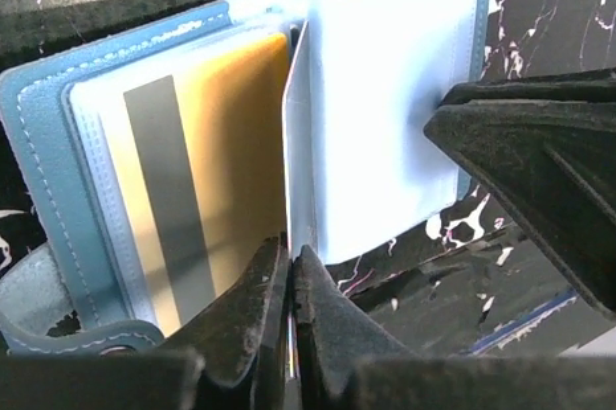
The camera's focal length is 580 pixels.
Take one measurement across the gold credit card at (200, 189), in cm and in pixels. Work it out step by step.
Physical size ≈ 4.6 cm
Endpoints: (128, 210), (282, 167)
Apparent size = sqrt((282 - 128)^2 + (210 - 167)^2) = 160 px
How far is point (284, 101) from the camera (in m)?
0.154
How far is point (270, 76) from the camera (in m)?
0.155
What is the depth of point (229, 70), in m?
0.147
